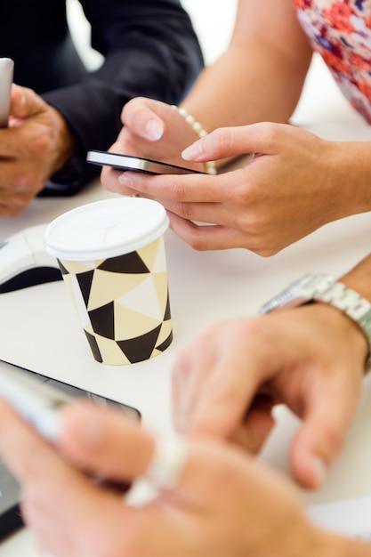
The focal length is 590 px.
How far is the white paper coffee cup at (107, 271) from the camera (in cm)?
51.6
